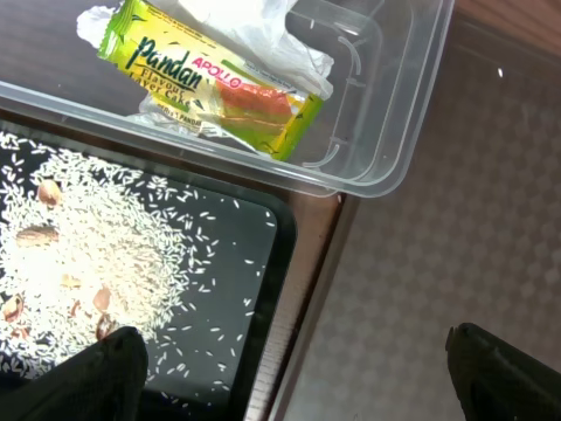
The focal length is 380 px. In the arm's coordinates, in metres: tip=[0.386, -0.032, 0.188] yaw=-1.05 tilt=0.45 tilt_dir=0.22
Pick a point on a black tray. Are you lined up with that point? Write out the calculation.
Black tray: pixel (256, 240)
Spot straight below the gripper: (256, 248)
Error right in the image: about 0.000 m
Error up in the image: about 0.006 m
Image right, in the arm's axes = (cos(yaw), sin(yaw)) = (cos(-1.05), sin(-1.05)) = (0.498, -0.867)
Image up, in the arm's axes = (-sin(yaw), cos(yaw)) = (0.867, 0.498)
Move = error right * image right + error up * image up = 0.000 * (0.498, -0.867) + 0.006 * (0.867, 0.498) = (0.005, 0.003) m
New position = tip + move = (0.386, -0.032) + (0.005, 0.003) = (0.391, -0.029) m
Length of the move = sqrt(0.005^2 + 0.003^2) = 0.006 m
Lined up (within 0.02 m)? 0.006 < 0.02, so yes
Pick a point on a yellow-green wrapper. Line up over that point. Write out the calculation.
Yellow-green wrapper: pixel (206, 85)
Spot straight below the gripper: (256, 248)
Error right in the image: about -0.035 m
Error up in the image: about 0.110 m
Image right, in the arm's axes = (cos(yaw), sin(yaw)) = (cos(-1.05), sin(-1.05)) = (0.498, -0.867)
Image up, in the arm's axes = (-sin(yaw), cos(yaw)) = (0.867, 0.498)
Move = error right * image right + error up * image up = -0.035 * (0.498, -0.867) + 0.110 * (0.867, 0.498) = (0.078, 0.085) m
New position = tip + move = (0.386, -0.032) + (0.078, 0.085) = (0.464, 0.053) m
Length of the move = sqrt(0.078^2 + 0.085^2) = 0.115 m
Lined up already (within 0.02 m)? 0.115 >= 0.02, so no
